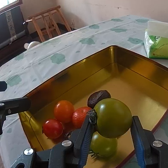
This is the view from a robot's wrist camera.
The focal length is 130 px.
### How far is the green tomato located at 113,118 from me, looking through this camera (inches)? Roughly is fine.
4

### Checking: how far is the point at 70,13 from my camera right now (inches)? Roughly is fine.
76

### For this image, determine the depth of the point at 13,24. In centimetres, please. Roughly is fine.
205

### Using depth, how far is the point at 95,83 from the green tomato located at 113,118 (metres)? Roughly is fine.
0.17

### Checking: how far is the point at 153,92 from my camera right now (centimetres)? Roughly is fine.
21

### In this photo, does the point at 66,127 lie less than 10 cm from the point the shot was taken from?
no

